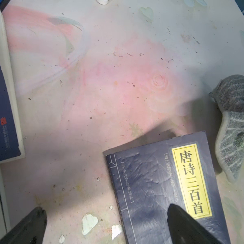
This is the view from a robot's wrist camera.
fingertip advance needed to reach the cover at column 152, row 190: 5.6 centimeters
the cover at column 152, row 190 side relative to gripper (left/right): right
